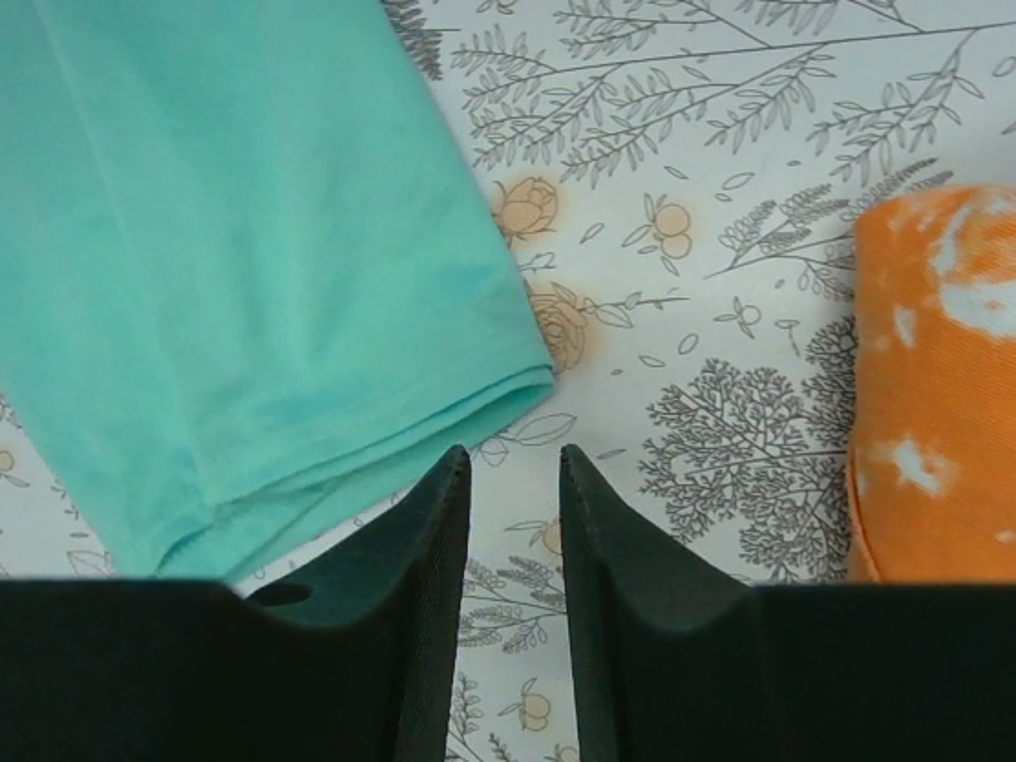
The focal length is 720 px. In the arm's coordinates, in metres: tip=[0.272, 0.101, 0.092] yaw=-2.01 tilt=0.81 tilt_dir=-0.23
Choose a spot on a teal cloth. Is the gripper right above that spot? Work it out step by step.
Teal cloth: at (223, 267)
Where the gripper would land: (572, 408)
Offset right in the image ≈ -0.122 m
Offset up in the image ≈ 0.046 m
Image right, in the arm's axes = (cos(yaw), sin(yaw)) = (cos(-2.01), sin(-2.01)) = (-0.425, -0.905)
Image up, in the arm's axes = (-sin(yaw), cos(yaw)) = (0.905, -0.425)
Move = offset right × image right + offset up × image up = -0.122 × (-0.425, -0.905) + 0.046 × (0.905, -0.425) = (0.093, 0.091) m
New position = tip + move = (0.272, 0.101) + (0.093, 0.091) = (0.365, 0.192) m
Distance to move = √(0.093² + 0.091²) = 0.130 m
Lined up (within 0.02 m)? 0.130 ≥ 0.02, so no
